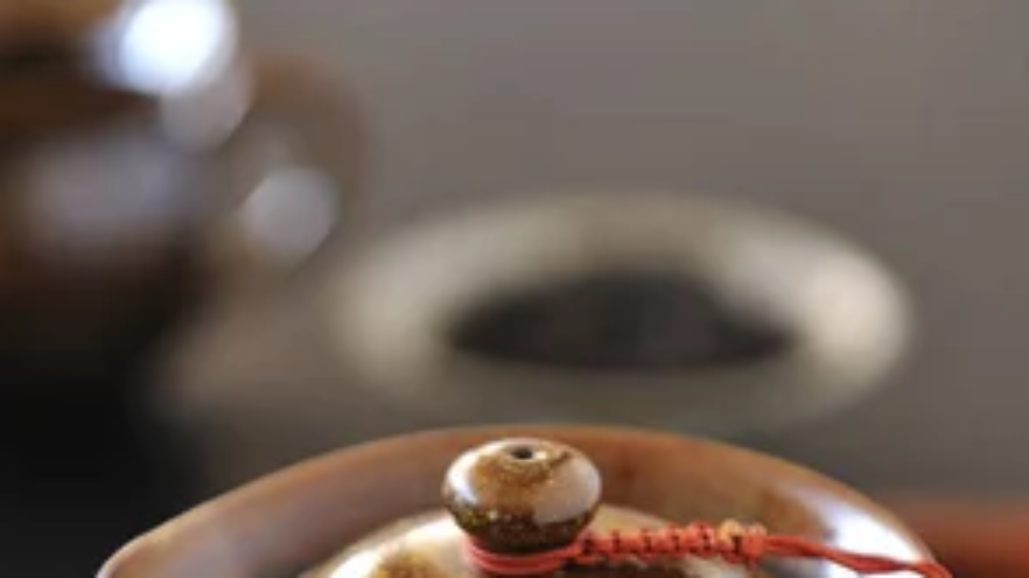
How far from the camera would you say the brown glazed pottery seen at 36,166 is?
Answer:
Approx. 82.9 cm.
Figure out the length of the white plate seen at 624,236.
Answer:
Approx. 12.0 cm.
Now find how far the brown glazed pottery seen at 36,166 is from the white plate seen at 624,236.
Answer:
Approx. 14.5 cm.
